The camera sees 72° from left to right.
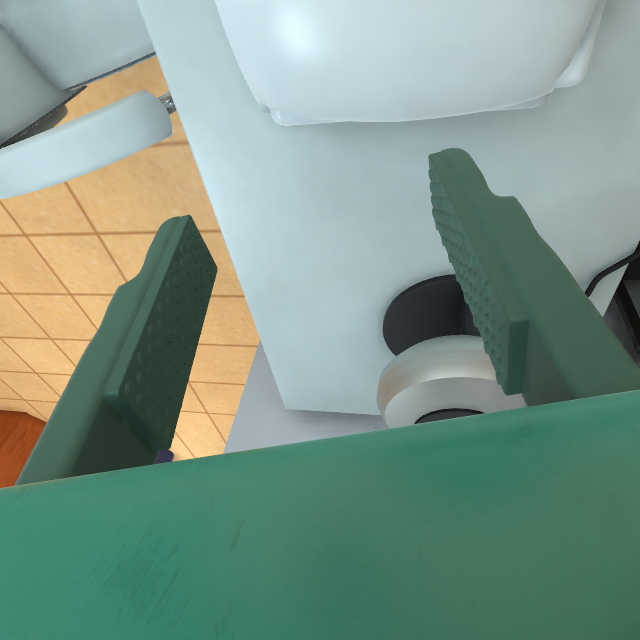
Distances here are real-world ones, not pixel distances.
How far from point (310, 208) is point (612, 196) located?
27.3 centimetres

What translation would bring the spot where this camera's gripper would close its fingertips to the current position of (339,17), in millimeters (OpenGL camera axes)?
(13, 128, -96)

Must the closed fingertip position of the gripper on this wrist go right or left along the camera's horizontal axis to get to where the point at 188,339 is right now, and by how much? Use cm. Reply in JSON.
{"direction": "left", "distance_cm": 3.3}

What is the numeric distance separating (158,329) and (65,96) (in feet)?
2.488

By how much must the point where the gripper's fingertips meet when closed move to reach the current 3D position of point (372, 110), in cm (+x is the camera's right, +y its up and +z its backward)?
(3.7, 10.1, -14.6)

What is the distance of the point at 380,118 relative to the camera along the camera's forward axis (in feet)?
0.974

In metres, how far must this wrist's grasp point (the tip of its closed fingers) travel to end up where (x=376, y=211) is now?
0.306

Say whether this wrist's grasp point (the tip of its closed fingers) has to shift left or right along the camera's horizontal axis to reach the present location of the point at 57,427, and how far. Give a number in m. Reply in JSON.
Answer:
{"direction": "left", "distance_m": 0.046}

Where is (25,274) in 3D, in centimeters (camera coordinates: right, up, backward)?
(-120.7, 18.7, -179.6)

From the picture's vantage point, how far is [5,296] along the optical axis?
1.931 m

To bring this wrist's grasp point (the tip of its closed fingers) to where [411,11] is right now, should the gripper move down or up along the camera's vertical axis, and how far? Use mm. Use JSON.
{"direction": "up", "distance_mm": 124}

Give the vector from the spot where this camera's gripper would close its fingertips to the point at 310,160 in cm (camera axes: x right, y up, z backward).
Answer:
(-0.7, 11.1, -26.3)

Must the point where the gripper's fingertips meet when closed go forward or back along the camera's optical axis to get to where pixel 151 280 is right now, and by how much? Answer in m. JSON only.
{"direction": "back", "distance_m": 0.030}

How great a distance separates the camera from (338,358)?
62.1cm

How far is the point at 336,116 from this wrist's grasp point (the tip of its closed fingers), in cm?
19.2

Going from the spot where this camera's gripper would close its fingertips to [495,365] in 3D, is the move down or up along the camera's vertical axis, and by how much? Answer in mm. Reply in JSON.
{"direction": "down", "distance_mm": 46}

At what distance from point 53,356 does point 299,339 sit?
83.84 inches

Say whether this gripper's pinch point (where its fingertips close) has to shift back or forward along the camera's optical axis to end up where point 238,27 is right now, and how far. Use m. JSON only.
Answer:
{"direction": "forward", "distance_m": 0.124}

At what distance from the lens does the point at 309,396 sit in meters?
0.708

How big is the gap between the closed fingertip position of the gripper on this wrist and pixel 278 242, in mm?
347
